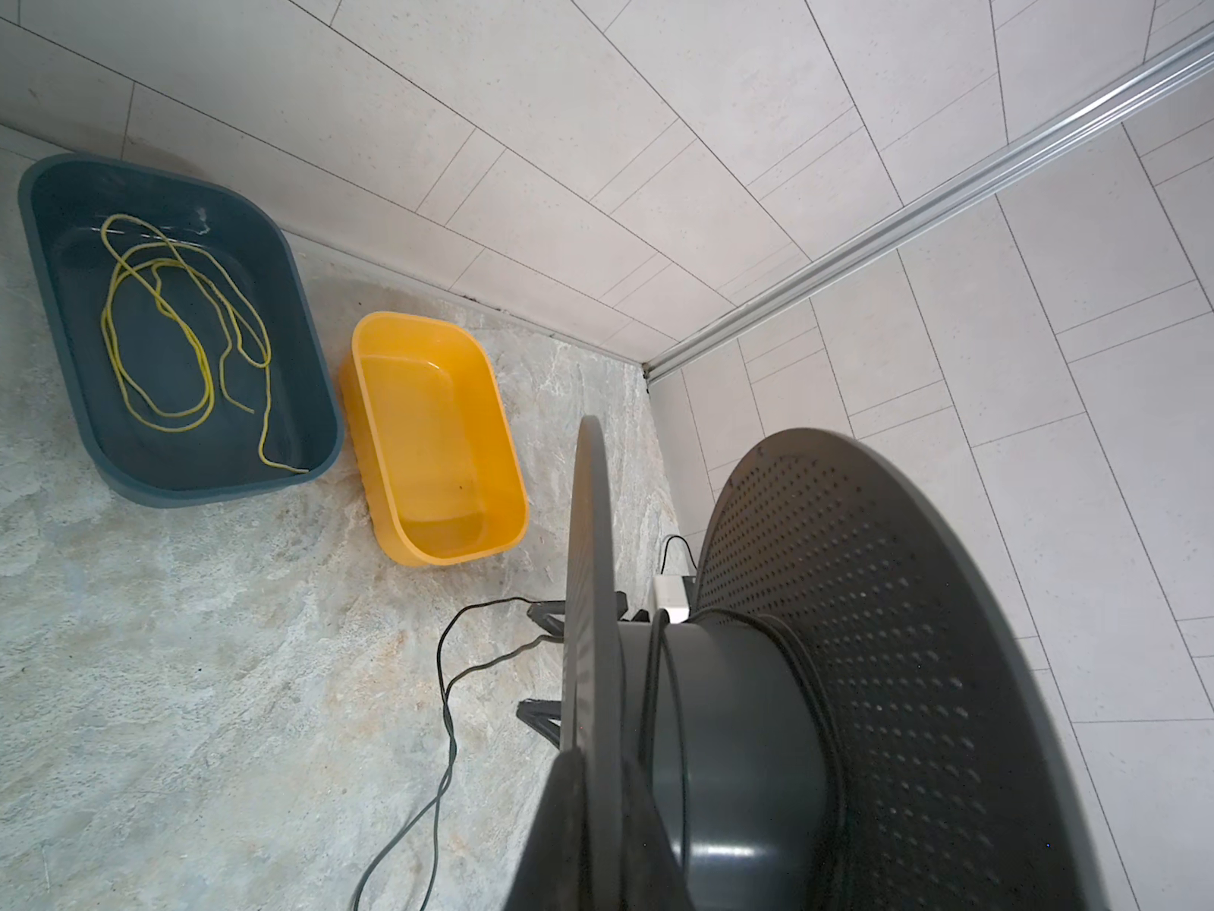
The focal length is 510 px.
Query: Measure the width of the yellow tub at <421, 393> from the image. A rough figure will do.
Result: Close to 17 cm.
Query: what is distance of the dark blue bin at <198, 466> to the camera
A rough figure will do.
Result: It's roughly 41 cm from the lens.
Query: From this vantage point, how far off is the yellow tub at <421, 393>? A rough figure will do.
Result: Depth: 58 cm.
